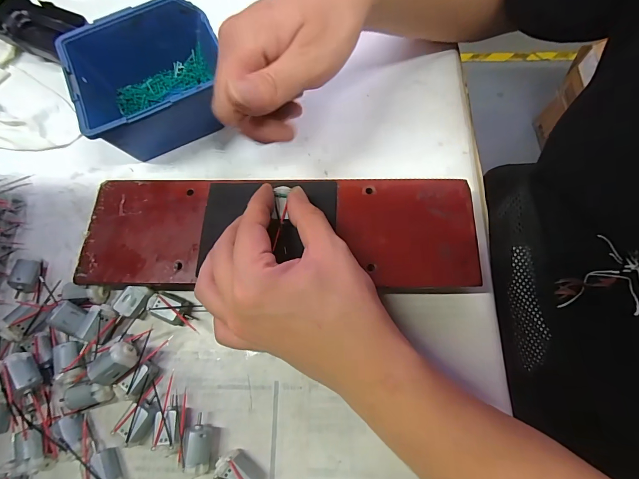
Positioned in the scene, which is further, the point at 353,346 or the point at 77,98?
the point at 77,98

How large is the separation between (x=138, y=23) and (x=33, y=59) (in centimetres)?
15.6

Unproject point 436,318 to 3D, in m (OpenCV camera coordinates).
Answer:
(0.087, 0.059, 0.251)

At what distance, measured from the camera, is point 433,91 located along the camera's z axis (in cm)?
31.4

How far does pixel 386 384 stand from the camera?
170 mm

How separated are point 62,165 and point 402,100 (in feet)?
1.044

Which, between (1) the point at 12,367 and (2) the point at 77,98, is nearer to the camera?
(1) the point at 12,367

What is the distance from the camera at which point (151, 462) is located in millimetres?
229

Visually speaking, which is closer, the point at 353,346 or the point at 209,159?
the point at 353,346

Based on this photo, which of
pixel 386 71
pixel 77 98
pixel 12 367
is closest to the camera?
pixel 12 367

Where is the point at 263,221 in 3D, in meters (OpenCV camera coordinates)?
(-0.035, -0.012, 0.209)

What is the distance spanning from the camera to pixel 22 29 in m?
0.359

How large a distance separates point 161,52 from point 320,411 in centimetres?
34.1

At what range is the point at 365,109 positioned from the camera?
1.022 ft

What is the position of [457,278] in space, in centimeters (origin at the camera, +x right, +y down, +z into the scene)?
(9.5, 2.7, 23.3)

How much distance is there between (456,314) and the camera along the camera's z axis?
0.250 m

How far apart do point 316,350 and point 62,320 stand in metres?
0.192

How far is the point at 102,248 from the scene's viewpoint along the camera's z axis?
0.254 meters

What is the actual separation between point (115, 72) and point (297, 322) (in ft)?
0.993

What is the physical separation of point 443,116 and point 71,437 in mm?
374

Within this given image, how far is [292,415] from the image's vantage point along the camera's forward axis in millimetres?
232

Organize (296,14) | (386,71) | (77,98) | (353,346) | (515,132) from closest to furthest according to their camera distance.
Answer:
(353,346) < (296,14) < (77,98) < (386,71) < (515,132)

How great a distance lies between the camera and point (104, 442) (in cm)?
23.4
